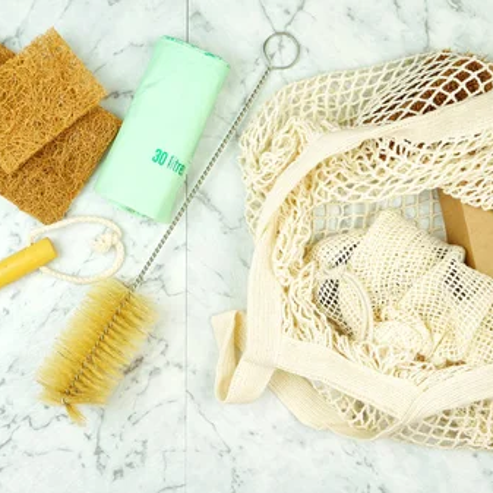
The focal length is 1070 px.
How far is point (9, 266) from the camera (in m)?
0.666
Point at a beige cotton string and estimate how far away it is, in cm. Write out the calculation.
Location: (97, 246)
Edges: (28, 243), (123, 250)
Size in pixels = sqrt((123 - 28)^2 + (250 - 243)^2) = 95 px
Actual size: about 6.1 cm
Distance = focal length * actual size / size in pixels = 1070 * 6.1 / 95 = 68.7 cm
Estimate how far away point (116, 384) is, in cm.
67.5
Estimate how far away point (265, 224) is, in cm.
65.8
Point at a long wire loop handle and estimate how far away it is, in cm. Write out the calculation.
Location: (221, 145)
Edges: (133, 288), (288, 34)
Size in pixels = sqrt((288 - 133)^2 + (288 - 34)^2) = 298 px
Actual size: about 19.5 cm
Distance = focal length * actual size / size in pixels = 1070 * 19.5 / 298 = 70.0 cm
